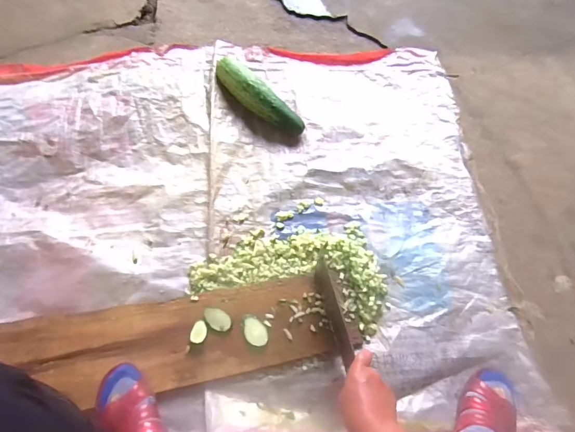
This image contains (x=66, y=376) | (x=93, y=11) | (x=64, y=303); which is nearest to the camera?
(x=66, y=376)

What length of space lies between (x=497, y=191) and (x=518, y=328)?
30.6 cm

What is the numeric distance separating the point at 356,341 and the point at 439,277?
0.20m

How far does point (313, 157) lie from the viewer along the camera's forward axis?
83.3 centimetres

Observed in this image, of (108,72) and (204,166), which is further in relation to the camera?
(108,72)

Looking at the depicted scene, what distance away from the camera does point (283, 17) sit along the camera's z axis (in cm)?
106.5

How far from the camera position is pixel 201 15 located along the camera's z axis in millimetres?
1039

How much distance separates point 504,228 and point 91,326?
0.83m

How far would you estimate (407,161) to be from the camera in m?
0.84

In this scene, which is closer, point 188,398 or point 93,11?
point 188,398

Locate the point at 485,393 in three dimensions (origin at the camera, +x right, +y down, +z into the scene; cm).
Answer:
(32.2, 28.7, 62.3)

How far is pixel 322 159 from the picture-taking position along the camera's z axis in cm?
83.2

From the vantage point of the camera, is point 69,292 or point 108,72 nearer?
point 69,292

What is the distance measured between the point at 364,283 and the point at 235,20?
31.27 inches

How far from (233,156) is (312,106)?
0.23m

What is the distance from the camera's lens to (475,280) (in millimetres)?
741

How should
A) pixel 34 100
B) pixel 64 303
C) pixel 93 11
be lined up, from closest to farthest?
pixel 64 303 → pixel 34 100 → pixel 93 11

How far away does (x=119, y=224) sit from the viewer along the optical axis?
0.76 metres

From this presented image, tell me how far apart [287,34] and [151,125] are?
0.46 meters

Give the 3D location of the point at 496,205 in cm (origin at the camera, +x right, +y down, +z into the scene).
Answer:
(45.8, -2.3, 83.9)

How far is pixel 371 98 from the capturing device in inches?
36.39

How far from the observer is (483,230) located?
30.87 inches

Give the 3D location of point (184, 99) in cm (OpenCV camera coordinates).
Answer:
(-23.6, -26.5, 87.6)
